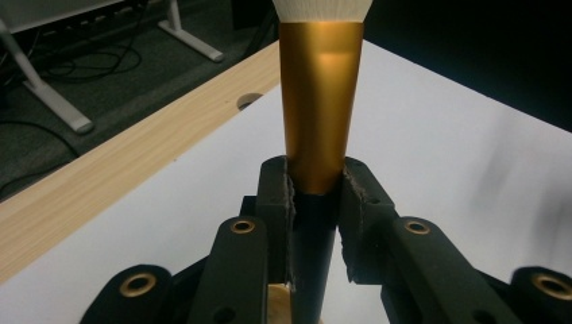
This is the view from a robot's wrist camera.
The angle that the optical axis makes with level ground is 53 degrees.
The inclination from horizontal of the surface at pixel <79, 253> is 0 degrees.
